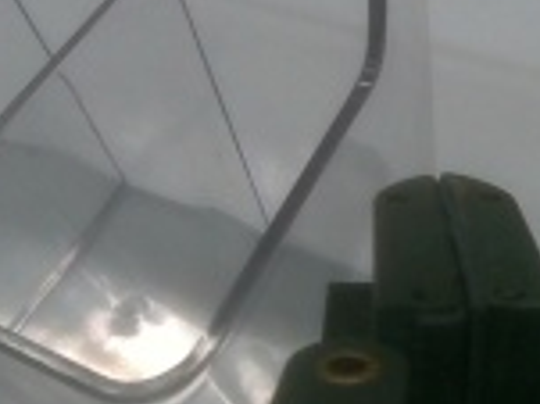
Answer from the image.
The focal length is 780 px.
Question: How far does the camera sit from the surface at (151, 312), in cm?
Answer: Along the camera's viewing axis, the surface at (151, 312) is 17.7 cm out.

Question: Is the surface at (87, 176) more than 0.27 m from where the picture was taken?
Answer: No

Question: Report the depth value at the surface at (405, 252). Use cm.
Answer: The surface at (405, 252) has a depth from the camera of 8.6 cm.

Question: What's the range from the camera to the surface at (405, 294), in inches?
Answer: Measured from the camera, the surface at (405, 294) is 3.1 in away.

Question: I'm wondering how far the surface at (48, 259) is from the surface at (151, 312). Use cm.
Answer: The direct distance between the surface at (151, 312) and the surface at (48, 259) works out to 3.2 cm.

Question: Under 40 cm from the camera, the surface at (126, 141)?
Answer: Yes

